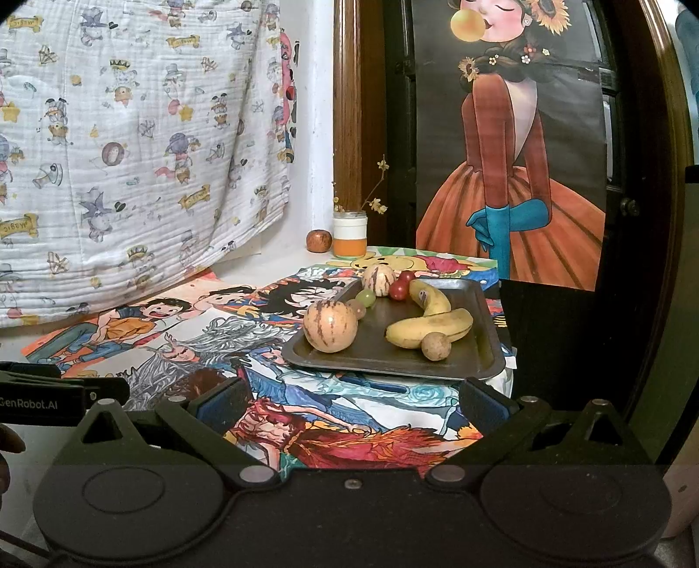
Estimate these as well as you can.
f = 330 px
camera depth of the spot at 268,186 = 62.6 cm
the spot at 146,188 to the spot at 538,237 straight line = 93.9 cm
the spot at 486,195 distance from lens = 85.2 cm
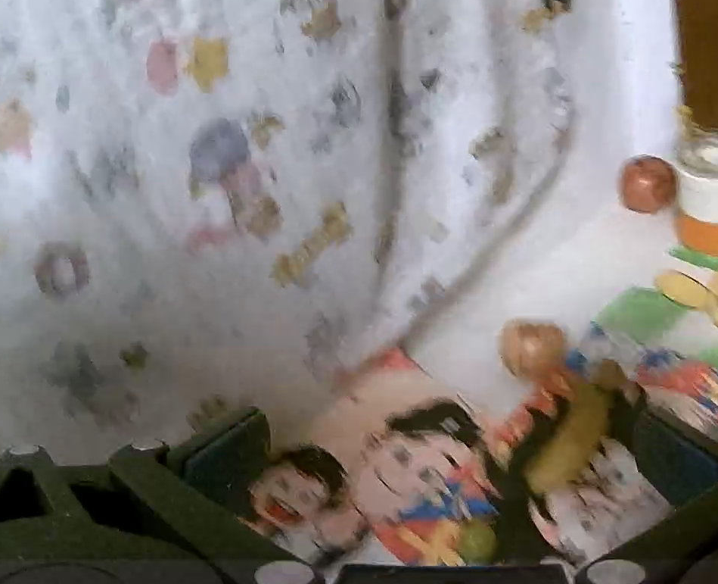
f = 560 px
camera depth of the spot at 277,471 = 43.9 cm
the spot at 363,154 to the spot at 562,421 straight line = 24.1 cm
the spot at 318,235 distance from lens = 38.7 cm
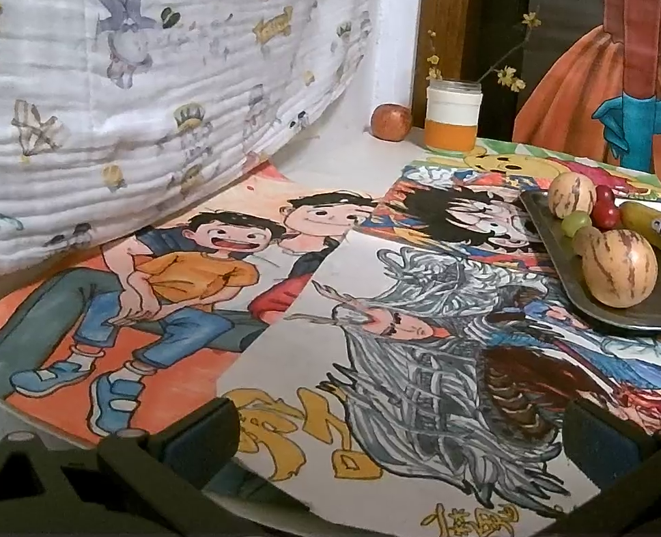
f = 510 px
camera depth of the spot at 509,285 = 31.4 cm
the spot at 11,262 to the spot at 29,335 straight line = 4.0 cm
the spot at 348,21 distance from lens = 53.9 cm
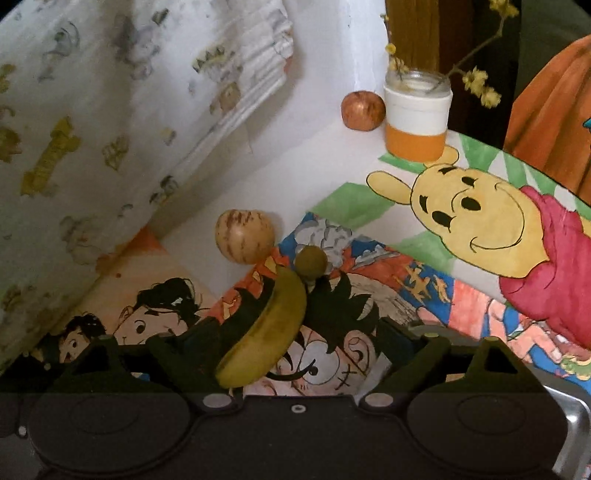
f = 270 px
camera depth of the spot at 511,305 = 17.5 cm
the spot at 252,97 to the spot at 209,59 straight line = 6.9 cm
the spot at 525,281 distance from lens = 18.5 cm
